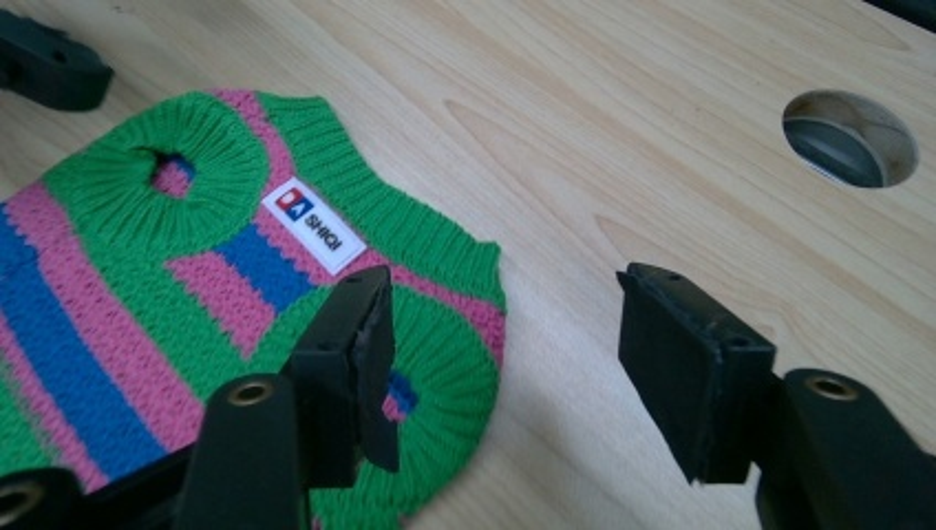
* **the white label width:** 14 mm
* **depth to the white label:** 156 mm
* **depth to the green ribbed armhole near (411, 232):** 157 mm
